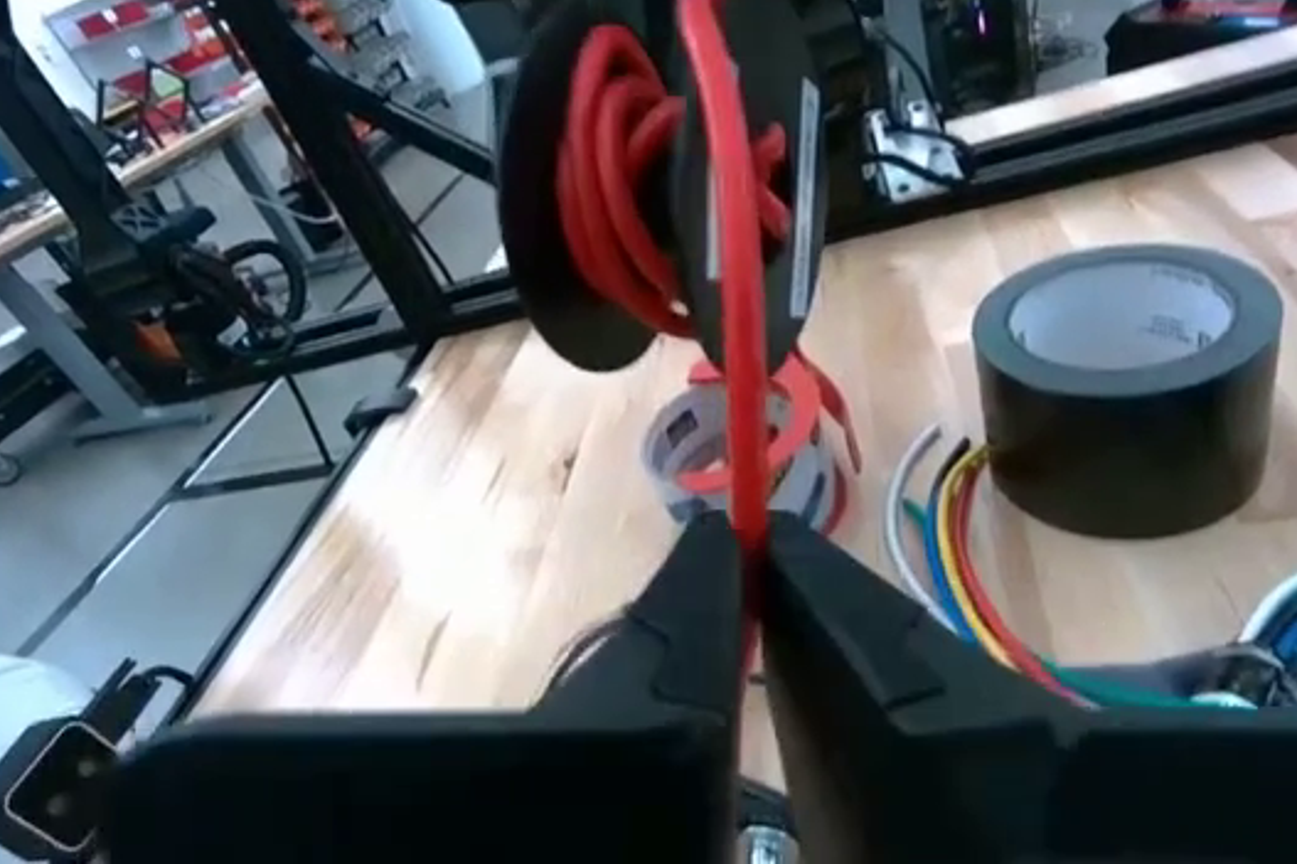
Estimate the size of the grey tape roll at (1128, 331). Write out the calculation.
True span ≈ 12.2 cm
Edge pixels: (1127, 247), (1127, 537)
Span in the image = 537 - 247 = 290 px
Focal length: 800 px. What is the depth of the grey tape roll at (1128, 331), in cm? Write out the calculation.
Distance = focal length × true span / span in the image = 800 × 12.2 / 290 = 33.7 cm
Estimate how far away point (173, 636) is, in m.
1.798
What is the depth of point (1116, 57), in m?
1.894
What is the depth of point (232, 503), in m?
2.201
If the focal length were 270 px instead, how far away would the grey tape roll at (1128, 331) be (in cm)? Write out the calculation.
Distance = focal length × true span / span in the image = 270 × 12.2 / 290 = 11.4 cm
